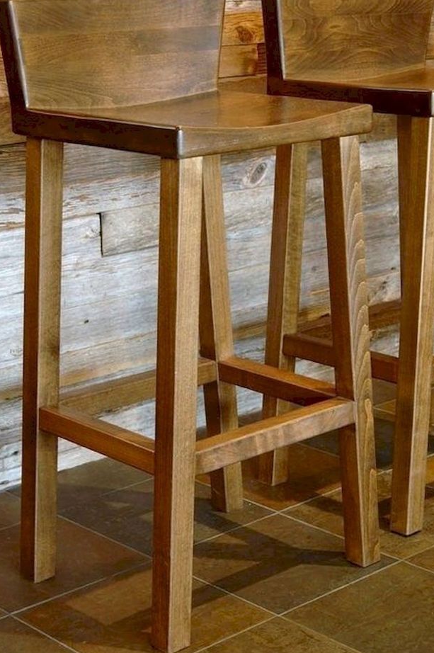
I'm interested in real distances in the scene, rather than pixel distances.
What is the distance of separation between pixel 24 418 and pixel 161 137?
76 centimetres

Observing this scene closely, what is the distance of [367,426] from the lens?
132 inches

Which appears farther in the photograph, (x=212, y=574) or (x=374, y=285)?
(x=374, y=285)

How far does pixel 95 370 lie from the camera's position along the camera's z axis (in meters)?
4.13

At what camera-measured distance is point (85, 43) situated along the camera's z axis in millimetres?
3024

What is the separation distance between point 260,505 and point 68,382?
20.1 inches

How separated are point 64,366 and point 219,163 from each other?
2.20 feet

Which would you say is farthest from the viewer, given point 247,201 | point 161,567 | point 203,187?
point 247,201

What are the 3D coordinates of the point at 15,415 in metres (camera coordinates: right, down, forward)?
(-0.42, 0.19, 3.99)

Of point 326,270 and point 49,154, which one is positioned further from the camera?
point 326,270

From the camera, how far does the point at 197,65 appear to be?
3.27 m

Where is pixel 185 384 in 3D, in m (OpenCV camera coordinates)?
(-0.05, 0.09, 2.87)

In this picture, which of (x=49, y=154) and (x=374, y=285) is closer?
(x=49, y=154)

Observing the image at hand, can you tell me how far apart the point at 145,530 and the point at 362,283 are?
0.74 meters

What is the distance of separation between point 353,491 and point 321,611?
29cm

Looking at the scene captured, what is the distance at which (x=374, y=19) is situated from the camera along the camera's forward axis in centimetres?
374

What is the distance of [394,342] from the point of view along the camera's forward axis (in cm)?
526

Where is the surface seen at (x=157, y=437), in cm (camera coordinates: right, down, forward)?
(-9, 17, 293)

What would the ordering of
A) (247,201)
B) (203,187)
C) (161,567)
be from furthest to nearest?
1. (247,201)
2. (203,187)
3. (161,567)

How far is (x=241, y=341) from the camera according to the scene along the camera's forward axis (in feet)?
15.0

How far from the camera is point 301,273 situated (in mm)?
4595

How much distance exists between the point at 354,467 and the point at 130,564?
45 centimetres

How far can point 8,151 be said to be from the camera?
3.70 meters
